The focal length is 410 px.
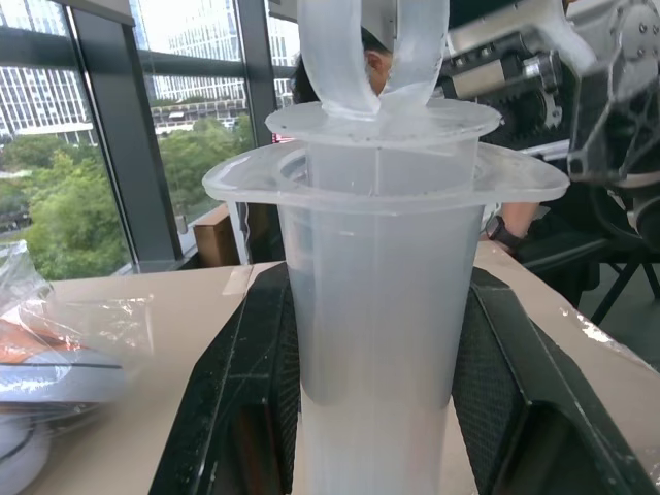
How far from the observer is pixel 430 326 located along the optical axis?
7.3 cm

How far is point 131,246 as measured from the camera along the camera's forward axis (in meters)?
1.009

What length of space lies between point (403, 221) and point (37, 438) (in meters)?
0.319

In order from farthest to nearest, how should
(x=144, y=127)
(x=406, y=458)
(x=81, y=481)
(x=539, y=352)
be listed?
(x=144, y=127) → (x=81, y=481) → (x=406, y=458) → (x=539, y=352)

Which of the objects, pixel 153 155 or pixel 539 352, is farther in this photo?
pixel 153 155

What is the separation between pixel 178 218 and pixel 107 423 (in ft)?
2.635

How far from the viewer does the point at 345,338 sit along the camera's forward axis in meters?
0.076

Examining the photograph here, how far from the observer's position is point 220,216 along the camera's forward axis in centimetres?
115.6

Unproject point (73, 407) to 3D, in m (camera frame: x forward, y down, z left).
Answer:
(0.281, 0.111, 0.180)

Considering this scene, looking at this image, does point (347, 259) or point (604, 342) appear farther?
point (604, 342)

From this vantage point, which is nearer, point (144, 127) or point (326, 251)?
point (326, 251)

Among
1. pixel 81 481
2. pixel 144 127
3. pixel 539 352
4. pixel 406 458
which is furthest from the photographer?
pixel 144 127

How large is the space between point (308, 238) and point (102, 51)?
1.065 meters

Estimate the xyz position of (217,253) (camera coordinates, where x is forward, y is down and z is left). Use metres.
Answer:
(1.101, 0.010, 0.307)

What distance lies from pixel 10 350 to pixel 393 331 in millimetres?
315

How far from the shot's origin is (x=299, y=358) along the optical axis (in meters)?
0.084

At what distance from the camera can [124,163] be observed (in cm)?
95.8

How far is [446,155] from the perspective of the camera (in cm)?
6.4

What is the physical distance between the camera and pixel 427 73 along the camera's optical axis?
0.068m

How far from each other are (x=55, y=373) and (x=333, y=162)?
0.299m

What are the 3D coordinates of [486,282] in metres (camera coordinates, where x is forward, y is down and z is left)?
(0.079, 0.006, -0.030)

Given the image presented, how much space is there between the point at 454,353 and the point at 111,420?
1.044ft

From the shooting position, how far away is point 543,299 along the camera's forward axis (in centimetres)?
43.9
